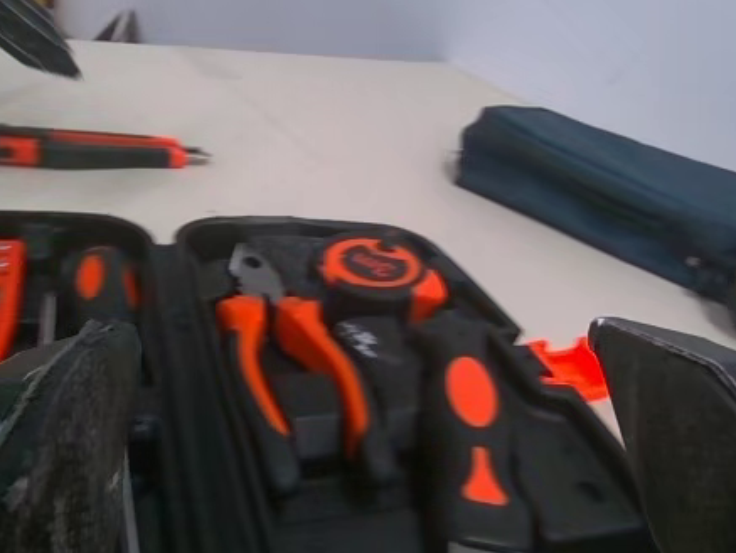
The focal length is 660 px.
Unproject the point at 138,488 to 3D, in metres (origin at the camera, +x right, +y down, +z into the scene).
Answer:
(-0.070, 0.064, 0.194)

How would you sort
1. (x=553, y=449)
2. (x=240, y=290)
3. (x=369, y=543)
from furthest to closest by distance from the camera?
(x=240, y=290) → (x=553, y=449) → (x=369, y=543)

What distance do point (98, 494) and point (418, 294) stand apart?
23.4cm

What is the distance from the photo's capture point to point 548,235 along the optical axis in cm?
47.8

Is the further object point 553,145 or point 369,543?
point 553,145

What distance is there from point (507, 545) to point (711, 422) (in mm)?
134

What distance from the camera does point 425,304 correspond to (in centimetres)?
30.4

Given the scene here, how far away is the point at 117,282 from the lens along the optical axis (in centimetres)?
26.3

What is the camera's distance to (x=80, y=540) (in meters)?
0.07

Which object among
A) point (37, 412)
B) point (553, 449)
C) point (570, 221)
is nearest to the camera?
point (37, 412)

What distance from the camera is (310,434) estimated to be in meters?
0.22

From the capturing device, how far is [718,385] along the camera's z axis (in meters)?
0.07

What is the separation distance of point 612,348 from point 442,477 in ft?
0.41

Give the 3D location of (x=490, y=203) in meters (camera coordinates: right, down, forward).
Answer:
(0.092, -0.056, 0.507)

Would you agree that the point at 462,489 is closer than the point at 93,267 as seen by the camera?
Yes

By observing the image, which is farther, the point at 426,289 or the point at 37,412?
the point at 426,289

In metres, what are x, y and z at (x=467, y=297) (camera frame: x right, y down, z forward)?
(0.046, 0.010, 0.316)

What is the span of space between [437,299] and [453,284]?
0.70 inches

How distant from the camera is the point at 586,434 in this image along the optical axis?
0.25 meters

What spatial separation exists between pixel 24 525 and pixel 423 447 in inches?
7.11

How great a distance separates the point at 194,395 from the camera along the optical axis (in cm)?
21.7

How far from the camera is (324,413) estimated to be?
0.23m

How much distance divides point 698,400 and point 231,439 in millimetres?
155
